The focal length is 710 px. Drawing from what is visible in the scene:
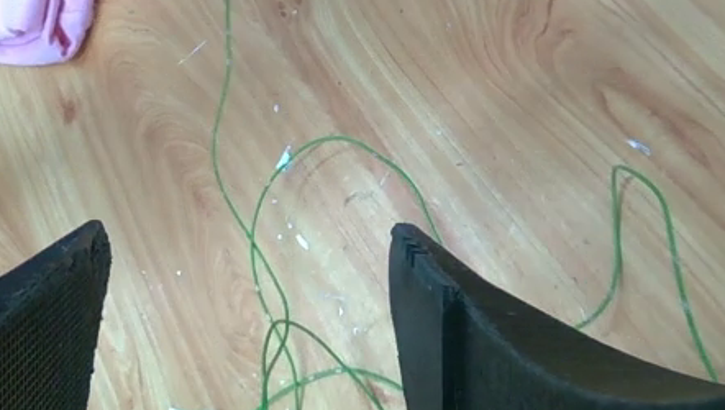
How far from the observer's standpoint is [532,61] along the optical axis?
30.1 cm

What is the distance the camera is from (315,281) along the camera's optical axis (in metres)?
0.336

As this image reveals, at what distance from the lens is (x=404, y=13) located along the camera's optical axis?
33.1cm

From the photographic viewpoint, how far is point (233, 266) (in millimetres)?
359

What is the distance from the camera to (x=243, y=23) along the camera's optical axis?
1.232ft

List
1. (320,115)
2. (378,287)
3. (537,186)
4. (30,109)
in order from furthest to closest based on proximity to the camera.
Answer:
(30,109)
(320,115)
(378,287)
(537,186)

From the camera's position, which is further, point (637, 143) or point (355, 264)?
point (355, 264)

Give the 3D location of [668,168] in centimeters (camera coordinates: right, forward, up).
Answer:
(11.2, 27.4, 1.4)

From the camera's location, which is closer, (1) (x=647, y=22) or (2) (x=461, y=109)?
(1) (x=647, y=22)

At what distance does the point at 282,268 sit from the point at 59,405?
0.236 meters

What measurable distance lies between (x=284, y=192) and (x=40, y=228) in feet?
0.614

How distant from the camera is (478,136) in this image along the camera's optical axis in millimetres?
308

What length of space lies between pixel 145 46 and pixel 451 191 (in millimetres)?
214

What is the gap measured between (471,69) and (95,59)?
0.810 feet

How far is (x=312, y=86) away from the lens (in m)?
0.349

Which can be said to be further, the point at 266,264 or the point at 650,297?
the point at 266,264

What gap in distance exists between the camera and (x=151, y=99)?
1.314 ft

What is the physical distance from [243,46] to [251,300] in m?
0.135

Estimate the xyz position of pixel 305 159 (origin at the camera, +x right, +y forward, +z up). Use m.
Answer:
(-0.028, 0.347, 0.023)

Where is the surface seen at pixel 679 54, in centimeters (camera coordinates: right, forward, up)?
(11.8, 27.6, 5.7)

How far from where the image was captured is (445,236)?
1.017 feet

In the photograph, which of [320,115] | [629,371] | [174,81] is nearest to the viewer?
[629,371]

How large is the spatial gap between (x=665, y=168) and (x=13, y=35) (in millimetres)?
394
